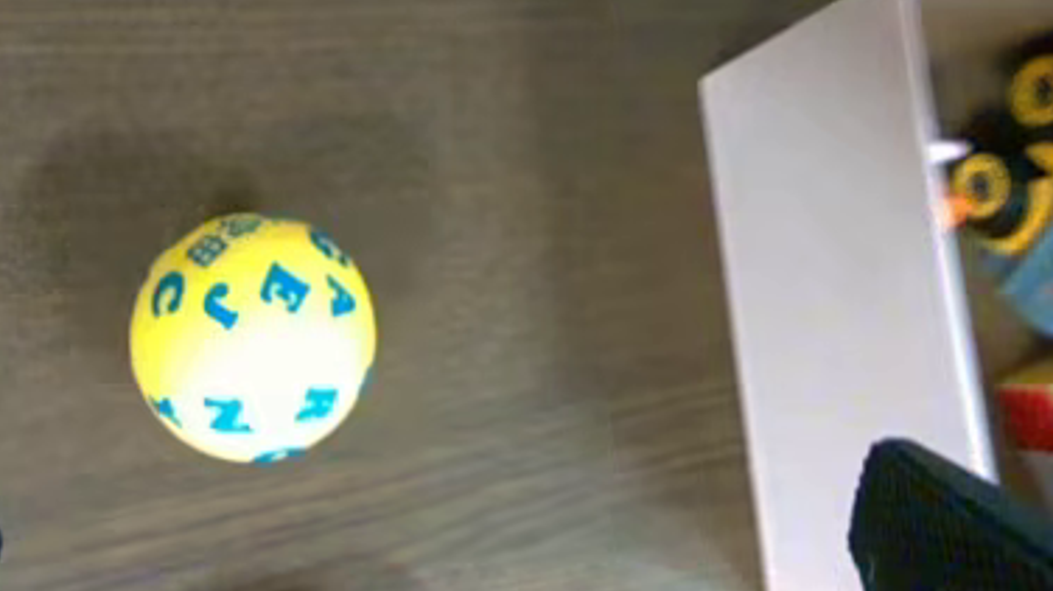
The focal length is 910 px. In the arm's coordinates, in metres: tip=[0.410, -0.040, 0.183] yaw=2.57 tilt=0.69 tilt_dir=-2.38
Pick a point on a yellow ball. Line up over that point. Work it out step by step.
Yellow ball: pixel (250, 323)
Where the gripper would land: (323, 417)
Gap right in the image ≈ -0.019 m
Gap up in the image ≈ 0.022 m
Image right, in the arm's axes = (cos(yaw), sin(yaw)) = (cos(2.57), sin(2.57)) = (-0.841, 0.541)
Image up, in the arm's axes = (-sin(yaw), cos(yaw)) = (-0.541, -0.841)
Move = gap right · image right + gap up · image up = -0.019 · (-0.841, 0.541) + 0.022 · (-0.541, -0.841) = (0.004, -0.029) m
Target = tip + move = (0.410, -0.040) + (0.004, -0.029) = (0.414, -0.069) m
Distance to move = √(0.004² + (-0.029)²) = 0.029 m
Lined up already (within 0.02 m)? 0.029 ≥ 0.02, so no
